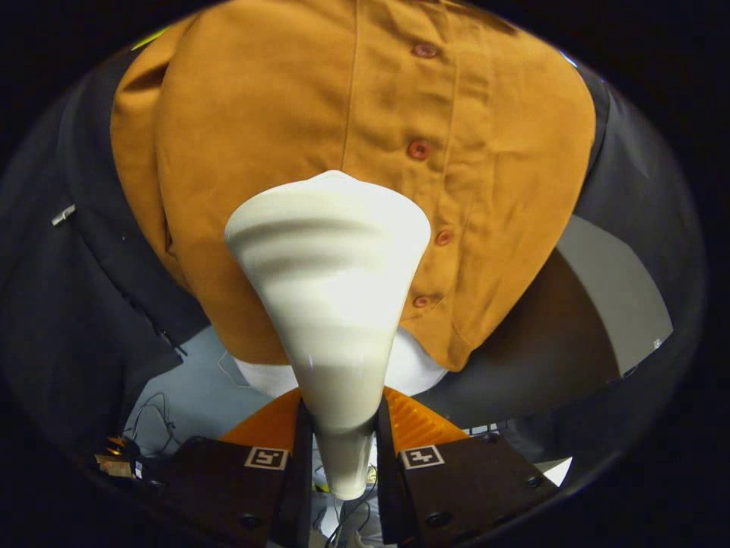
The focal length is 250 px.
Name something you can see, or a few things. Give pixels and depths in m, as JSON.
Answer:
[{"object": "orange buttoned shirt", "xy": [279, 114], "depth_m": 0.116}]

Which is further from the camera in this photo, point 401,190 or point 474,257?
point 474,257

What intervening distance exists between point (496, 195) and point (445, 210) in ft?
0.154

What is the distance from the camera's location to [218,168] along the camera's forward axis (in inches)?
5.11

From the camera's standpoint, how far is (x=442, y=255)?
195mm

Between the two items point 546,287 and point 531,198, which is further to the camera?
point 546,287

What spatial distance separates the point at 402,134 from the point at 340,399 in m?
0.176

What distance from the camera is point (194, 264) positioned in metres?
0.167

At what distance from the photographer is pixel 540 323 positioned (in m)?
0.222

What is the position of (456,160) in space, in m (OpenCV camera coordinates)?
(0.064, -0.089, 0.146)

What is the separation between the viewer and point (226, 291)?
18.6cm

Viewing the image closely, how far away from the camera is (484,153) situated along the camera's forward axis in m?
0.143

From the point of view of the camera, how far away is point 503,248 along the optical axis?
19.5cm

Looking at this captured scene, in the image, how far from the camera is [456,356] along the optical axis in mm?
278

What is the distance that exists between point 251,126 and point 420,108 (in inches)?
4.16

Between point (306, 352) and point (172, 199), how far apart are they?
0.155 m

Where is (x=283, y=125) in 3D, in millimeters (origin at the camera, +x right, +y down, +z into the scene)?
(-48, -106, 122)

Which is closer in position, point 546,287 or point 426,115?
point 426,115
